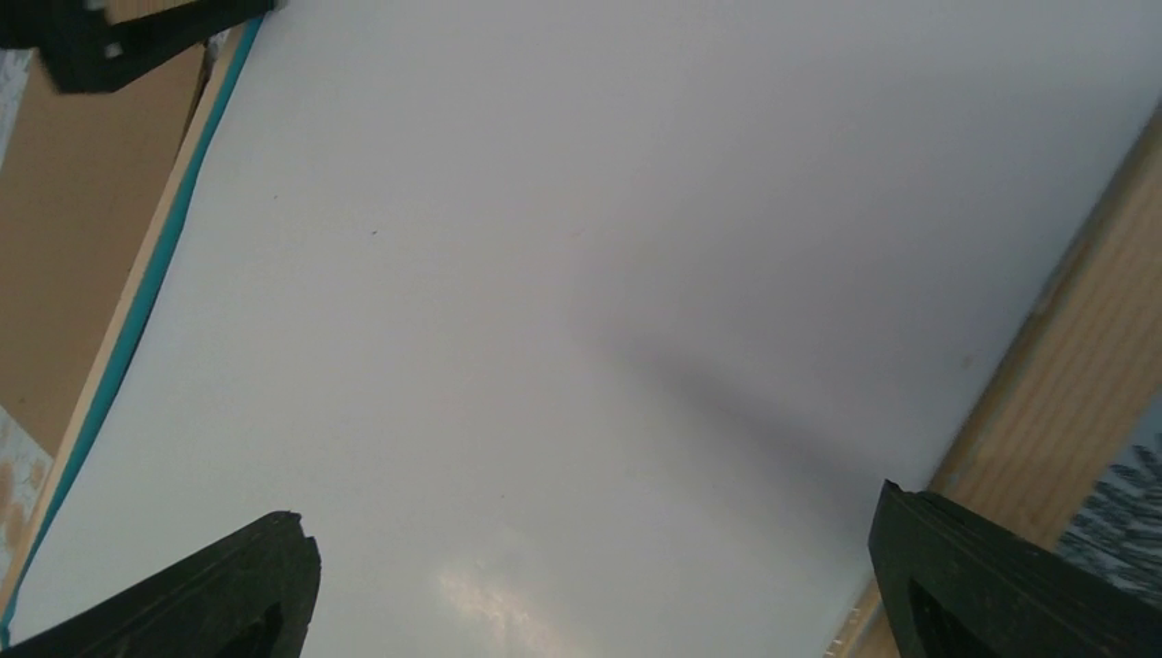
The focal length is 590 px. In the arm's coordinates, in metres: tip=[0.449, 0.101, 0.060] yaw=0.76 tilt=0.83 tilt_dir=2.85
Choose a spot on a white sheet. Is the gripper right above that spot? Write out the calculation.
White sheet: at (618, 252)
Going straight down, the gripper lands at: (697, 525)
Gap right in the image ≈ -0.017 m
Gap up in the image ≈ 0.069 m
Image right, in the arm's axes = (cos(yaw), sin(yaw)) = (cos(0.76), sin(0.76)) = (0.725, 0.689)
Image up, in the arm's axes = (-sin(yaw), cos(yaw)) = (-0.689, 0.725)
Move = gap right * image right + gap up * image up = -0.017 * (0.725, 0.689) + 0.069 * (-0.689, 0.725) = (-0.060, 0.038) m
Target = tip + move = (0.449, 0.101) + (-0.060, 0.038) = (0.389, 0.139) m
Distance to move = sqrt((-0.060)^2 + 0.038^2) = 0.071 m
Lined up (within 0.02 m)? 0.071 >= 0.02, so no
